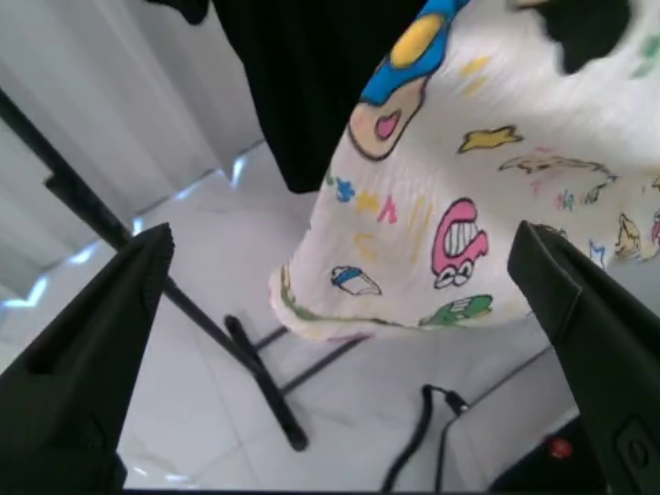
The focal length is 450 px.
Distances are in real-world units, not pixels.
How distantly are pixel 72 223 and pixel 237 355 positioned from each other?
2.683ft

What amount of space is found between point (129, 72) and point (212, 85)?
25.8 centimetres

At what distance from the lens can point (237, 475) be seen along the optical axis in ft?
3.290

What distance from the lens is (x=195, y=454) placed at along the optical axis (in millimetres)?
1046

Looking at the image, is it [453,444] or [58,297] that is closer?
[453,444]

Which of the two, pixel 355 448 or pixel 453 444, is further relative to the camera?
pixel 355 448

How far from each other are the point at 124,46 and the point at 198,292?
699 millimetres

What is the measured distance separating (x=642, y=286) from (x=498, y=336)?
35.5 cm

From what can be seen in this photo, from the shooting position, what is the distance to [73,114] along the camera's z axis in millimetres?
1163

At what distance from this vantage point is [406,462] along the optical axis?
3.114 ft

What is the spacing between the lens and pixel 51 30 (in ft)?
3.284

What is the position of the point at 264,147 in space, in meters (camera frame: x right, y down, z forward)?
(-0.238, -0.361, 1.609)

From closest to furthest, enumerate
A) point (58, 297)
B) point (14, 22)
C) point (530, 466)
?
1. point (530, 466)
2. point (14, 22)
3. point (58, 297)

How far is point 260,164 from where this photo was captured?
1573 mm

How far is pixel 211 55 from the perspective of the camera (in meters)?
1.287

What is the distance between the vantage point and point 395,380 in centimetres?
105.9

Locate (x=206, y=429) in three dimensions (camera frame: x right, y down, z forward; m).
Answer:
(-0.304, 0.450, 1.075)

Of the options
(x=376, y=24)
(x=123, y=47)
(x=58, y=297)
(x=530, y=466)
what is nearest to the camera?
(x=376, y=24)

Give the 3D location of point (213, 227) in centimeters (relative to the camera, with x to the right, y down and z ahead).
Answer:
(-38.2, -6.4, 144.5)

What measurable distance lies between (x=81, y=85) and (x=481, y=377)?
4.038 feet

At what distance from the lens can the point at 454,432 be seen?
2.378 feet

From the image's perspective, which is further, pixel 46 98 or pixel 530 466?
pixel 46 98

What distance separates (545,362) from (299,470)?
57.4 cm
